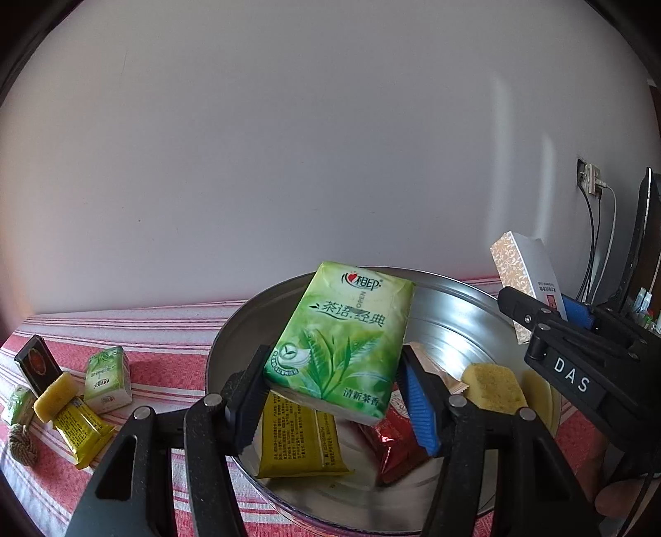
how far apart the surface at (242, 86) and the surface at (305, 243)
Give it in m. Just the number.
0.226
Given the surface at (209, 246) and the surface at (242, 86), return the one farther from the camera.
surface at (209, 246)
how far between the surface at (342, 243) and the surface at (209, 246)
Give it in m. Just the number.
0.180
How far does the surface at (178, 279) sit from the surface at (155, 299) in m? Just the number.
0.061
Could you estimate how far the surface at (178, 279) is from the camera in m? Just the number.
0.320
